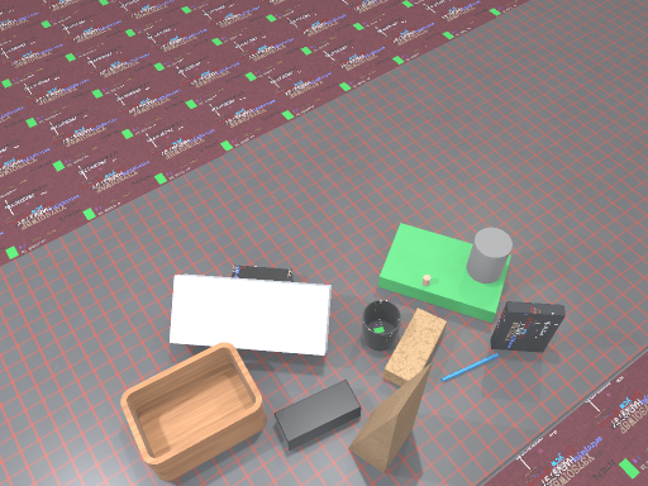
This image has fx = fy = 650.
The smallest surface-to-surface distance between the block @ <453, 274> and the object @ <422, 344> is 2.4 centimeters.
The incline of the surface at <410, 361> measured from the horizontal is 0°.
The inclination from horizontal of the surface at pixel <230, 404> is 0°.
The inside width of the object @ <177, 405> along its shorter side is 7.4 centimeters.
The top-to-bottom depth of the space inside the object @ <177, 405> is 5.2 centimeters.
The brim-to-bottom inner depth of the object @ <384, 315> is 4.0 centimeters.
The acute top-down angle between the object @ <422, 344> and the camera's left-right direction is 61°.
